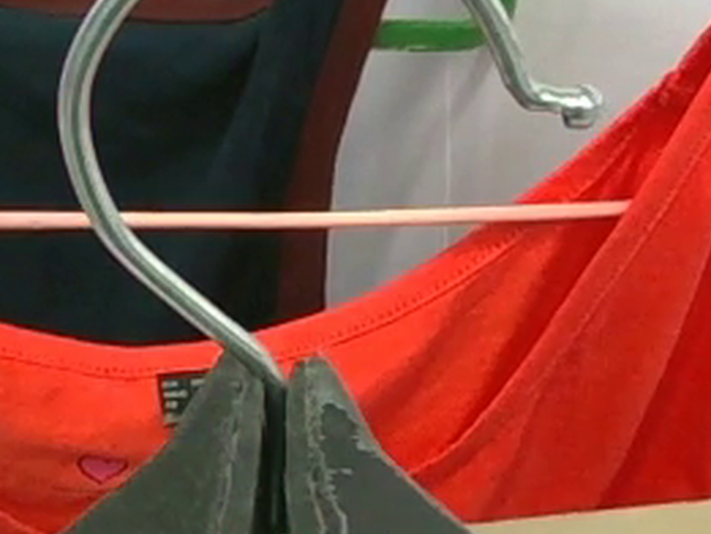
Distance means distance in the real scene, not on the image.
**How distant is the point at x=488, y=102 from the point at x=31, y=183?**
Around 18.3 cm, point to point.

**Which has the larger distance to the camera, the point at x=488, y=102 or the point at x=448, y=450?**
I'd go with the point at x=488, y=102.

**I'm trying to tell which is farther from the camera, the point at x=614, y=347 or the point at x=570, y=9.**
The point at x=570, y=9 is further away.

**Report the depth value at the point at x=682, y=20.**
About 40.1 cm.

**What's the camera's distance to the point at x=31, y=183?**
Estimated at 41.5 cm.

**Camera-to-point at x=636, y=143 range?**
Roughly 33.1 cm.

